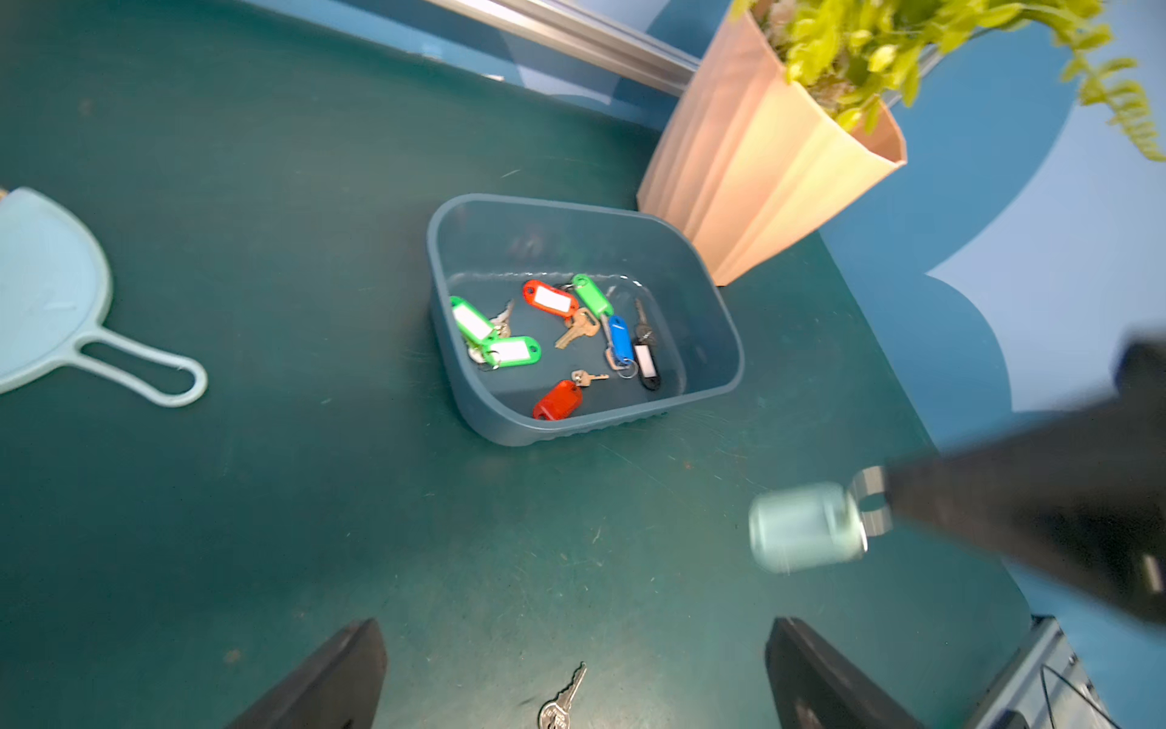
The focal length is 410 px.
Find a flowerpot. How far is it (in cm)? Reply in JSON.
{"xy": [755, 171], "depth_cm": 34.3}
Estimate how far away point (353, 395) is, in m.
0.250
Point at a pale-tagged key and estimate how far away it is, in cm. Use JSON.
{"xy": [585, 325], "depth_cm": 34.8}
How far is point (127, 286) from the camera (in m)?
0.221
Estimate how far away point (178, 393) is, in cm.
21.2
